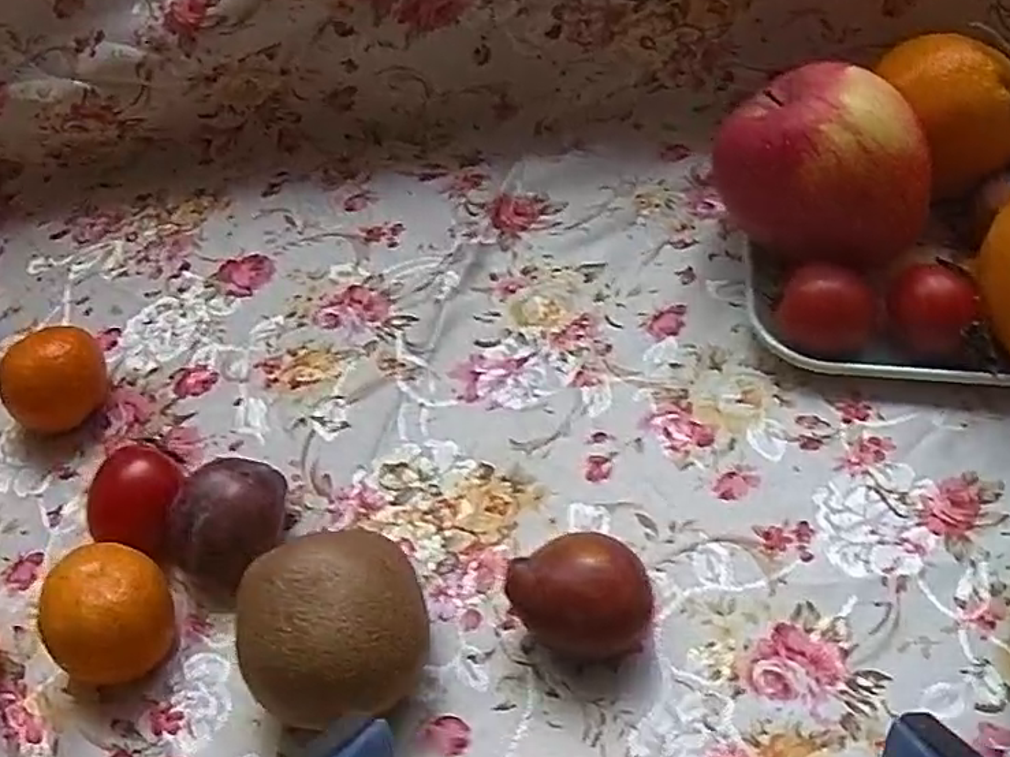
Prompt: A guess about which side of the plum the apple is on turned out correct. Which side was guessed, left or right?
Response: Right

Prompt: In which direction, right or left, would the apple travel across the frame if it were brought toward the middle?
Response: Left

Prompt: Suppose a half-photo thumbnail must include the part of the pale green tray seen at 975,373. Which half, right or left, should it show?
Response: Right

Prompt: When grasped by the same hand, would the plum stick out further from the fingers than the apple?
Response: No

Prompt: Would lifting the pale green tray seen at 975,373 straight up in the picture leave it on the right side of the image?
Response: Yes

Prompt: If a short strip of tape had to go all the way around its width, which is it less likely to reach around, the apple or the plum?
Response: The apple

